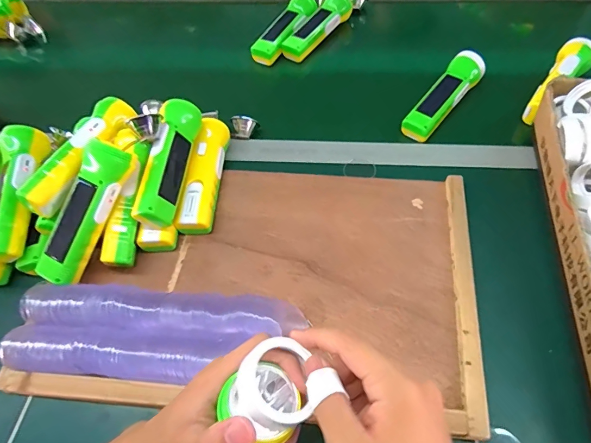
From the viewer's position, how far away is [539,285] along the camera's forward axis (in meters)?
0.420

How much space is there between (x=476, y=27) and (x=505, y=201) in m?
0.574

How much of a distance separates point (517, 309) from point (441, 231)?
12.0cm

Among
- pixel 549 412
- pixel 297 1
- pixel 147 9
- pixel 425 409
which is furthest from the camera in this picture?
pixel 147 9

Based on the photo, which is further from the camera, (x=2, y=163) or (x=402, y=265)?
(x=2, y=163)

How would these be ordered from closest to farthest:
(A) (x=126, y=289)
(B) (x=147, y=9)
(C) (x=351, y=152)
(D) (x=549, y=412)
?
(D) (x=549, y=412) < (A) (x=126, y=289) < (C) (x=351, y=152) < (B) (x=147, y=9)

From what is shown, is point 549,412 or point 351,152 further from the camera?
point 351,152

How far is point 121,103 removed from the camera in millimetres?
504

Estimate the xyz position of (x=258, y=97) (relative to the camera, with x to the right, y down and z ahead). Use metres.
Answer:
(-0.067, -0.234, 0.748)

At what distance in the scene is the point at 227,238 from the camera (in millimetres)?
495

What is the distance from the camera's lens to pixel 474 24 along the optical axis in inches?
33.58

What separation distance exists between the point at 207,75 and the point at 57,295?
1.602 ft

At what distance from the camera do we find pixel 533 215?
47.5 cm

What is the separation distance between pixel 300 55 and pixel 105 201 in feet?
1.352

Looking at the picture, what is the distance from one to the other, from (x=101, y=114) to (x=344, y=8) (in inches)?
18.84

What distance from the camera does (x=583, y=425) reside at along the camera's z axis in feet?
1.107

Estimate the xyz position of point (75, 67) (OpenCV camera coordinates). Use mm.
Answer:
(-462, -325, 871)

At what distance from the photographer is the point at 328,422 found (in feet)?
0.717

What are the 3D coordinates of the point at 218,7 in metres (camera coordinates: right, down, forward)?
(-0.160, -0.455, 0.846)

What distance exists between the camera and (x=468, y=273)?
41.4 cm

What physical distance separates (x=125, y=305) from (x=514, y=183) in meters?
0.493

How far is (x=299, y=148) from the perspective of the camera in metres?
0.575

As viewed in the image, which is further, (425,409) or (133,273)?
(133,273)
